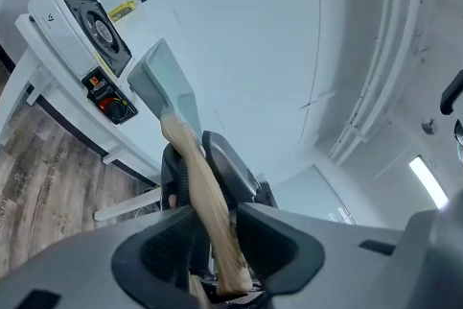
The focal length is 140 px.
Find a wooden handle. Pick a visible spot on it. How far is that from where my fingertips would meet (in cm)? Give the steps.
Where the fingertips would meet: at (223, 201), depth ≈ 11.0 cm
Wooden handle: at (208, 203), depth ≈ 10.1 cm
Ahead = object depth − fingertip depth = 10.1 − 11.0 = -0.9 cm
Right of the fingertips ≈ -1.2 cm
Down from the fingertips ≈ -0.3 cm
Distance = √(ahead² + right² + down²) = √((-0.9)² + (-1.2)² + (-0.3)²) = 1.5 cm
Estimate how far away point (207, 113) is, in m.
1.190
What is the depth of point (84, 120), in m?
0.842
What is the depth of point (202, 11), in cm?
66.8
